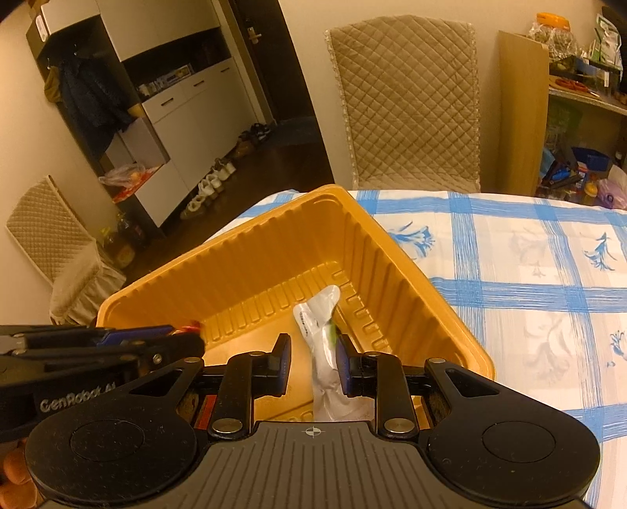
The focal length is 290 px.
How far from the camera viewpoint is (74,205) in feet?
4.69

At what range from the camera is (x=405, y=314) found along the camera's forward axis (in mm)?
184

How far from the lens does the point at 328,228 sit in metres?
0.27

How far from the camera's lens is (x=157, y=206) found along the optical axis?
71.00 inches

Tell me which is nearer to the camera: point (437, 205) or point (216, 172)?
point (437, 205)

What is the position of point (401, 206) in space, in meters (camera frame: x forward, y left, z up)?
(0.316, -0.100, 0.072)

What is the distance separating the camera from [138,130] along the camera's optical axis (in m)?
1.61

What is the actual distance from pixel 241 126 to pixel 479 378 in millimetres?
2870

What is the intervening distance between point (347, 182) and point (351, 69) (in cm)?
63.1

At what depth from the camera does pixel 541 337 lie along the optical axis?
0.18m

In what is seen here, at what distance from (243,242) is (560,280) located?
299 mm

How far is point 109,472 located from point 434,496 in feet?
0.19

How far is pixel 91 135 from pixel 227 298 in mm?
1995

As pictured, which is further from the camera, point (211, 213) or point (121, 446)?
point (211, 213)

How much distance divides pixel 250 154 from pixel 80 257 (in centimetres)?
169.5

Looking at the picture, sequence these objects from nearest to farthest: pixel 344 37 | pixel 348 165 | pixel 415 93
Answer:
pixel 344 37 < pixel 415 93 < pixel 348 165

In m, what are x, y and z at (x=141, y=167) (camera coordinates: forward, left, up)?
(1.773, 1.250, 0.754)

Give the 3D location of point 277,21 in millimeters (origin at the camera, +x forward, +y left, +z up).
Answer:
(1921, 325, 2263)

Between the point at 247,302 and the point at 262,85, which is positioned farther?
the point at 262,85

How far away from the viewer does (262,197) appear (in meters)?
1.90

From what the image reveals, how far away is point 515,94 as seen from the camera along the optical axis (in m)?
0.60

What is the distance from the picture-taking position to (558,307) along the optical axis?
0.19 metres

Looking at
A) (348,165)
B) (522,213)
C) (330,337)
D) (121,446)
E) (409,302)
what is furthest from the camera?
(348,165)
